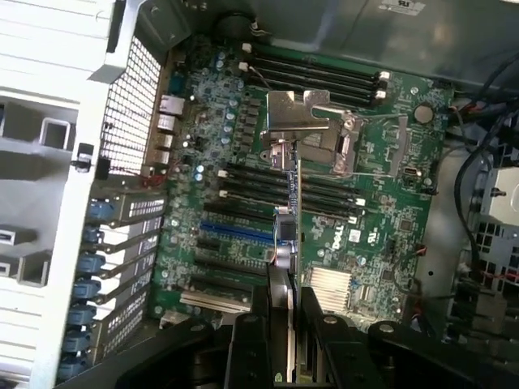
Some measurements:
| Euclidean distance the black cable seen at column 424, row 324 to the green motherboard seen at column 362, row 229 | 12 cm |
